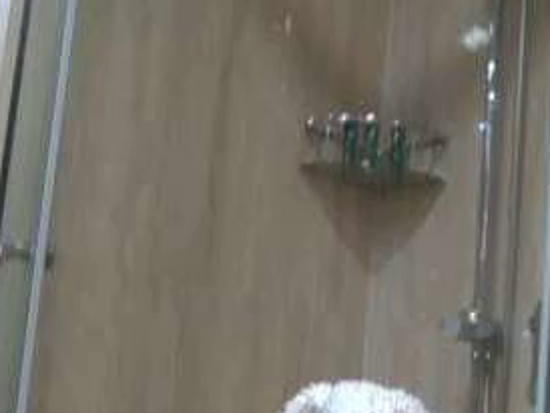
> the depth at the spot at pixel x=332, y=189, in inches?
Its depth is about 54.8 in.
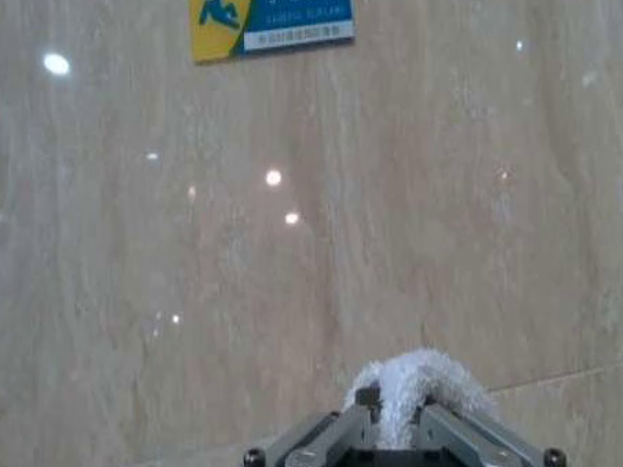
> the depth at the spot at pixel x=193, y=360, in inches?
Its depth is about 11.5 in.
